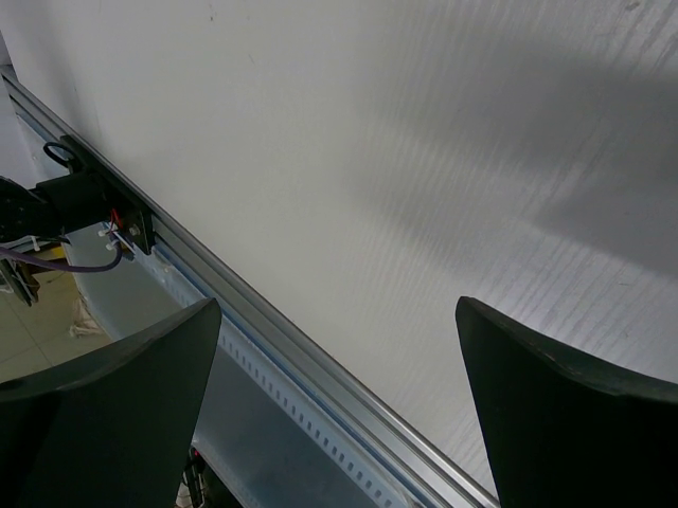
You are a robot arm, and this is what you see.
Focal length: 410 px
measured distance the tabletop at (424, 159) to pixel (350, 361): 170 millimeters
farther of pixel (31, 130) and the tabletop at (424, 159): Pixel (31, 130)
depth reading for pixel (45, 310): 2915 millimeters
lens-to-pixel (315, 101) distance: 222 millimeters
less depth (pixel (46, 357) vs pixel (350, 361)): Pixel (350, 361)
